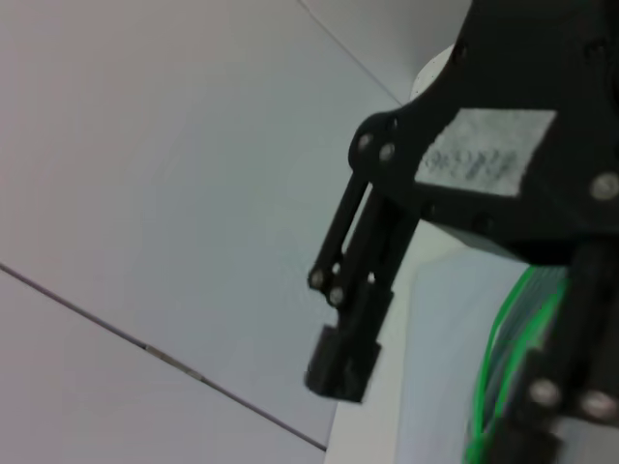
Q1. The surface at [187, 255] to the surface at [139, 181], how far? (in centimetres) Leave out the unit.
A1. 6.2

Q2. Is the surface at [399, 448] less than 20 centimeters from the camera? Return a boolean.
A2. False

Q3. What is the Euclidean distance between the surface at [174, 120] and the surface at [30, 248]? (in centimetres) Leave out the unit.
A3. 14.7

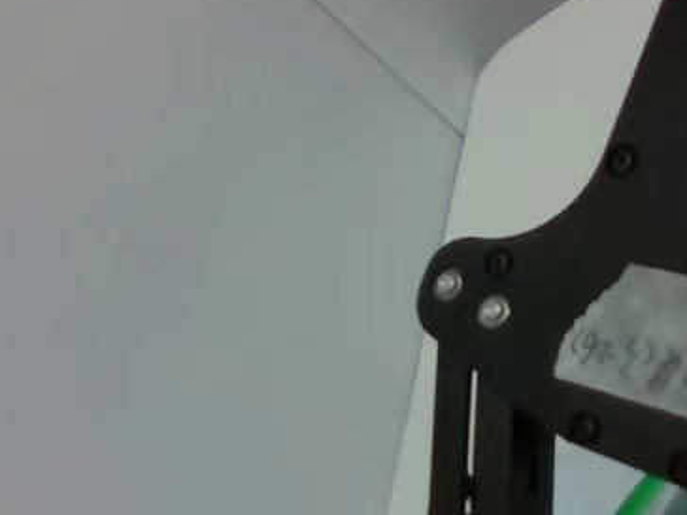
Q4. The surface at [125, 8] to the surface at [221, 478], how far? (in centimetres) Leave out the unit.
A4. 21.2

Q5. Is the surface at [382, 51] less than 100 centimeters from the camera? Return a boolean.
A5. True

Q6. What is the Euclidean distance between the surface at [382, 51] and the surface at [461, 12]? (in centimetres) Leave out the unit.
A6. 9.7

